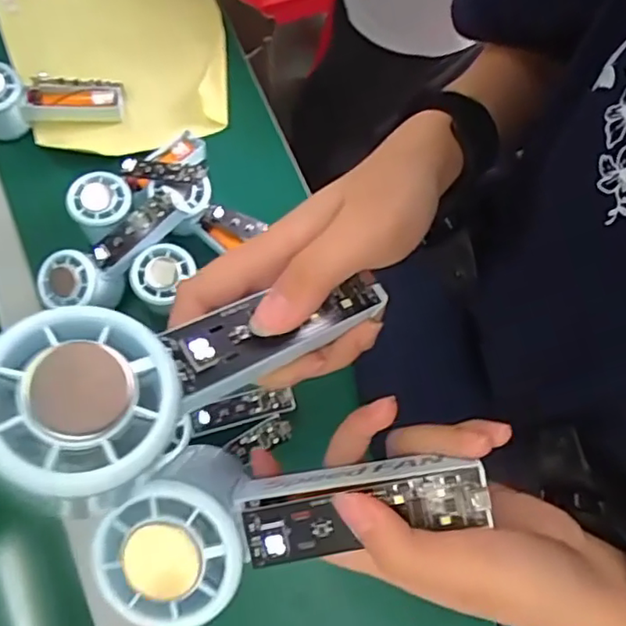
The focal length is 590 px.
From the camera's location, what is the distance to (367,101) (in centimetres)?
94.0

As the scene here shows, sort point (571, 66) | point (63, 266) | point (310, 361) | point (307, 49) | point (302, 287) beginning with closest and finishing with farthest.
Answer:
point (302, 287)
point (310, 361)
point (571, 66)
point (63, 266)
point (307, 49)

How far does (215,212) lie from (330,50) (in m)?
0.52

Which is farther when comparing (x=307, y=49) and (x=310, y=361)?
(x=307, y=49)

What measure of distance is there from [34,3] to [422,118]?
1.963 feet

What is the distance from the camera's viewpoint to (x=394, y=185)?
237mm

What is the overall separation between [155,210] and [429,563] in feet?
1.33

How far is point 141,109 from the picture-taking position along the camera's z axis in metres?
0.63

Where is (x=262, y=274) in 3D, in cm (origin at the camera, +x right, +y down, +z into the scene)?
(-2.0, -1.5, 23.1)

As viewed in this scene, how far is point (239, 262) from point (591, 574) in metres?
0.18

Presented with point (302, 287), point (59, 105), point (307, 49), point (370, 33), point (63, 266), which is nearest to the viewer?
point (302, 287)

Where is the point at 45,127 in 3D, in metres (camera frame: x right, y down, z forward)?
(-0.281, -0.194, 0.618)

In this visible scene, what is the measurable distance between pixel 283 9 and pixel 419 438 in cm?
134.4

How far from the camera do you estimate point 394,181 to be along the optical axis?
0.24m

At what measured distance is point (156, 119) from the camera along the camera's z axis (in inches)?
25.00

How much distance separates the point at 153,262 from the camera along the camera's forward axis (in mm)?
539

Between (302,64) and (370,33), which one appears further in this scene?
(302,64)

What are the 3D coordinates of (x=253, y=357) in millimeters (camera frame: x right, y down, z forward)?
(-22, 16, 214)

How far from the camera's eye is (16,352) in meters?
0.17

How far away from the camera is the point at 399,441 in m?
0.26

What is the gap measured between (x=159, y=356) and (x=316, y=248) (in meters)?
0.07

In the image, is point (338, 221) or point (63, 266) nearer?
point (338, 221)

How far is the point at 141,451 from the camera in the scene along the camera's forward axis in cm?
17.3
